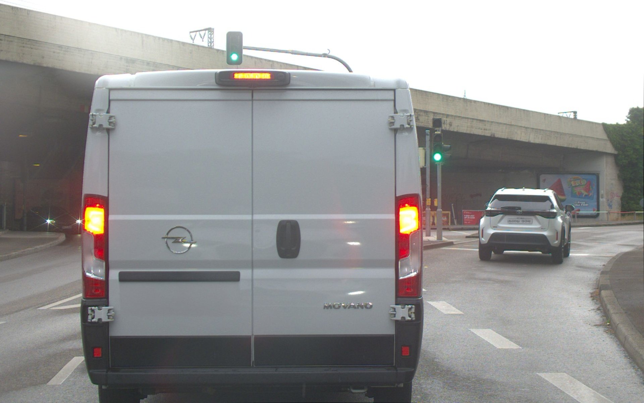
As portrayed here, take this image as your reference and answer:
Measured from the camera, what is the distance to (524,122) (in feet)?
203

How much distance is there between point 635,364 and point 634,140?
211 feet

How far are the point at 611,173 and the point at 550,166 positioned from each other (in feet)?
12.4

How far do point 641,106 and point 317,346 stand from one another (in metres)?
71.5

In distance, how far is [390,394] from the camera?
6.69m

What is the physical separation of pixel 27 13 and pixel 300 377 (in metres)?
32.2

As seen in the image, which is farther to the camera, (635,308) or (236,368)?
(635,308)

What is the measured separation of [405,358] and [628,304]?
8802mm

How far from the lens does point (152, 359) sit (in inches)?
258

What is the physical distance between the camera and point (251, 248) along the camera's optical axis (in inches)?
264

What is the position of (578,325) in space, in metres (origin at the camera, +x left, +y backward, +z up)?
(-2.93, -13.02, -1.44)

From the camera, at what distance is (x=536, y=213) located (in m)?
23.5

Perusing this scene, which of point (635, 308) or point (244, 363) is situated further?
point (635, 308)

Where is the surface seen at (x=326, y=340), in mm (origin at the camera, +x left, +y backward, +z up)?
(-37, -6695, -827)

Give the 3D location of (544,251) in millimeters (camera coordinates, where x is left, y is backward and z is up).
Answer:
(-4774, -24471, -1136)

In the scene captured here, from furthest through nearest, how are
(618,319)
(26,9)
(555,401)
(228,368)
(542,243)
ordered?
(26,9)
(542,243)
(618,319)
(555,401)
(228,368)

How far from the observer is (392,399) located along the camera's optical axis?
6.63 meters

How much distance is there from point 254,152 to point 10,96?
3427 cm

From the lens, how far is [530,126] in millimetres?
62434

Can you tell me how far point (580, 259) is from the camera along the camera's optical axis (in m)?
25.4

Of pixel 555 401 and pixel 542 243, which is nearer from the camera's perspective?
pixel 555 401

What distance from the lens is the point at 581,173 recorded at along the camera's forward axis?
71715 mm

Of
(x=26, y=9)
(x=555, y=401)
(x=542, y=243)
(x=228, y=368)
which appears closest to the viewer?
(x=228, y=368)
